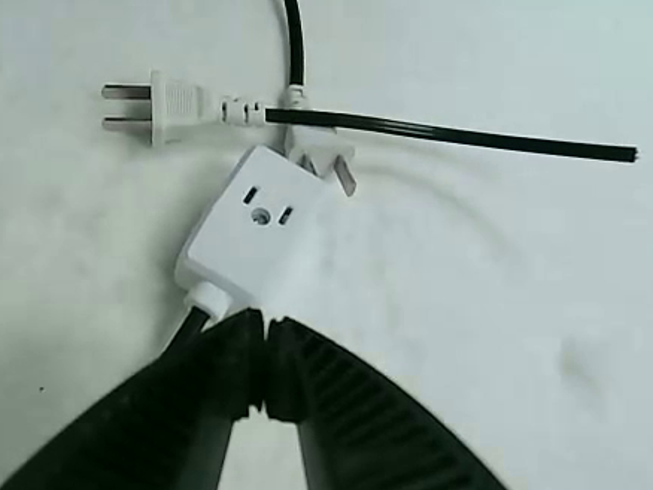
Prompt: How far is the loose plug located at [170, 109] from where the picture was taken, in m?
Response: 0.205 meters, roughly.

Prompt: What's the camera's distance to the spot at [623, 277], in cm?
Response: About 25.5 centimeters from the camera.

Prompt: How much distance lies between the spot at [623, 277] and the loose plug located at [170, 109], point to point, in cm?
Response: I'd say 17.2 centimeters.

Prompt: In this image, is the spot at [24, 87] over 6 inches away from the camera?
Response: yes

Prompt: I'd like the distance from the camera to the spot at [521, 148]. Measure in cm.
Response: Maybe 24.9 centimeters.

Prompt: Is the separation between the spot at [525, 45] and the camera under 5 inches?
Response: no

